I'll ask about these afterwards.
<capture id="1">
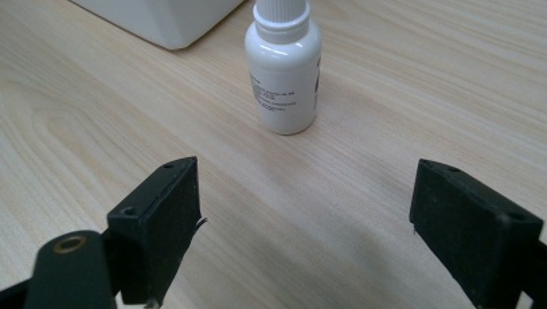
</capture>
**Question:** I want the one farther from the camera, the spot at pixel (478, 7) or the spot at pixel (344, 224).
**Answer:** The spot at pixel (478, 7) is the farther one.

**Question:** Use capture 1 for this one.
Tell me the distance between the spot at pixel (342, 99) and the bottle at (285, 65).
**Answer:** Estimated: 0.060 metres.

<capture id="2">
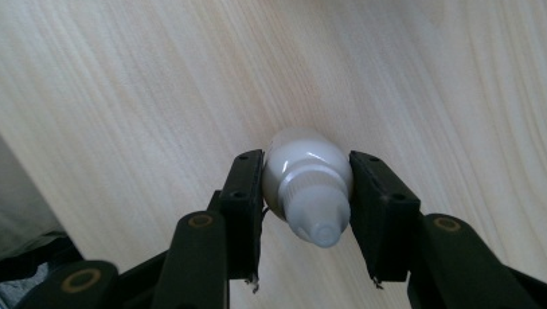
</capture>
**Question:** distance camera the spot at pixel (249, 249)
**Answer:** I'd say 0.077 metres.

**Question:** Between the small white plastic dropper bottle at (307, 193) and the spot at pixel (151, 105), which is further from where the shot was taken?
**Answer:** Probably the spot at pixel (151, 105).

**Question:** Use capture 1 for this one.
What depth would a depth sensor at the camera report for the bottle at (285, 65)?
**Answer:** Looks like 0.112 metres.

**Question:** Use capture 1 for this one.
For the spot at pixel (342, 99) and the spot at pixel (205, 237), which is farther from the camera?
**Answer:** The spot at pixel (342, 99) is further away.

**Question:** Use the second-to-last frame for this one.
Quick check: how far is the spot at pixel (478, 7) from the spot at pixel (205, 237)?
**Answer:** Roughly 0.222 metres.

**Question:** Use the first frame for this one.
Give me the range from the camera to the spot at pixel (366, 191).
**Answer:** 0.134 metres.

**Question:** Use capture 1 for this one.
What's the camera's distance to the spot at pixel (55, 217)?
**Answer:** The spot at pixel (55, 217) sits about 0.138 metres away.

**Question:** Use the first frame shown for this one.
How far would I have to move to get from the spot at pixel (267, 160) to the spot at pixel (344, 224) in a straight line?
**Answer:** Approximately 0.047 metres.

